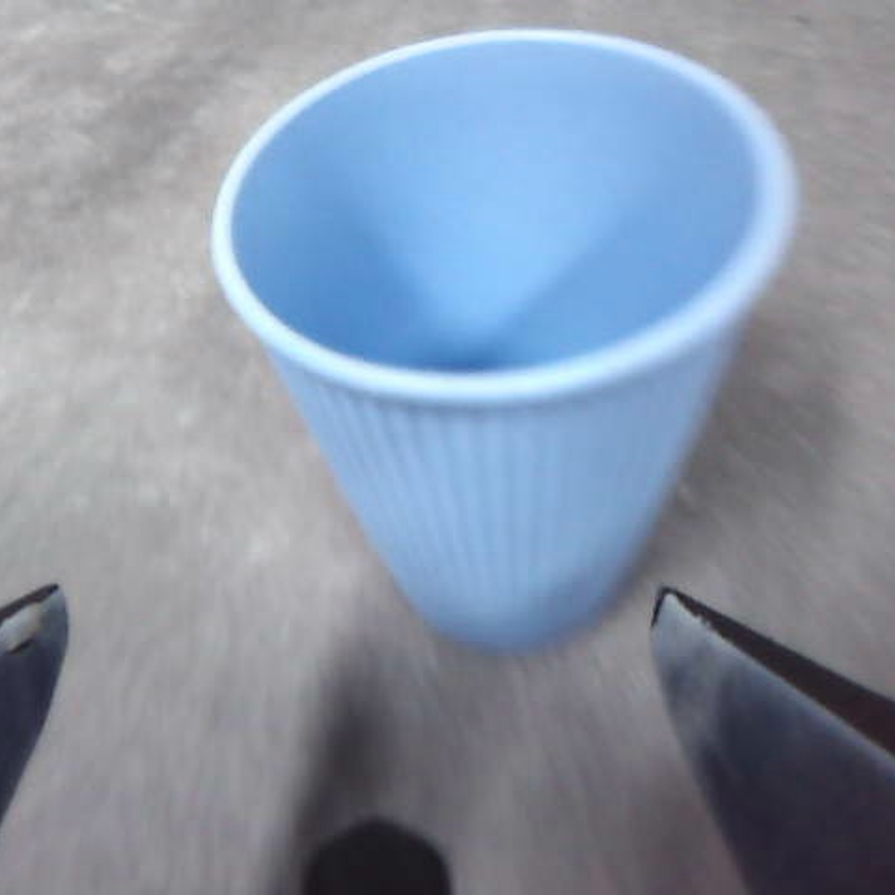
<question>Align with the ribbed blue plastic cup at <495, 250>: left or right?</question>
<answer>right</answer>
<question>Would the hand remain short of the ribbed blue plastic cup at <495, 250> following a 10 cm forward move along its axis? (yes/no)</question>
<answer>No</answer>
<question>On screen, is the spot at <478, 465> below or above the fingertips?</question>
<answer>Above</answer>
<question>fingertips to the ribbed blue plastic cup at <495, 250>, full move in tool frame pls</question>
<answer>2.8 cm to the right, 4.7 cm up, 6.5 cm forward</answer>
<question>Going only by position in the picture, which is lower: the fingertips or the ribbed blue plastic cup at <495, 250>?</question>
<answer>The fingertips</answer>
